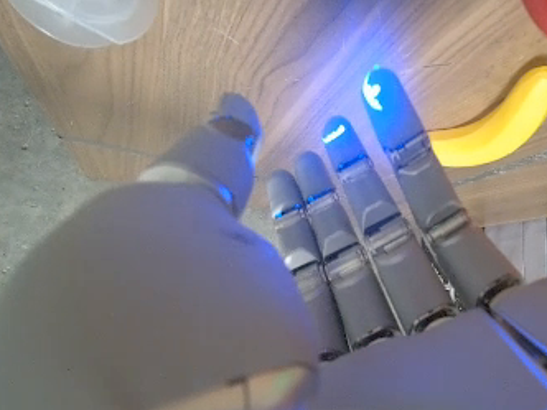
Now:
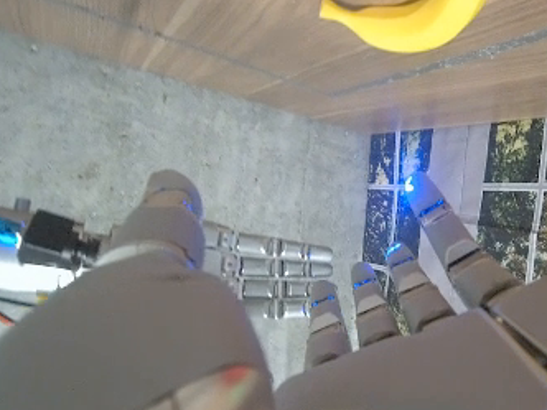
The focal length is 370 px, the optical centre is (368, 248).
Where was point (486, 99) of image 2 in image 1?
[540, 197]
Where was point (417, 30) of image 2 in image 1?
[478, 146]
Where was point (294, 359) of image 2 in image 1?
out of view
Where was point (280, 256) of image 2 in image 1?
hidden
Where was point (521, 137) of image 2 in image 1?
out of view
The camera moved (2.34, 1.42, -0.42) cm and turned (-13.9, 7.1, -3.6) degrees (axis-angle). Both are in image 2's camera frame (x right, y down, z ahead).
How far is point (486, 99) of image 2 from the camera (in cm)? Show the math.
Same point in image 1: (540, 197)
Lens distortion: small, but non-square pixels can throw off triangulation
Depth by eye ≈ 55.2 cm
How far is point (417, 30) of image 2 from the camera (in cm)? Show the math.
Same point in image 1: (478, 146)
Lens distortion: small, but non-square pixels can throw off triangulation
Depth by eye ≈ 30.9 cm
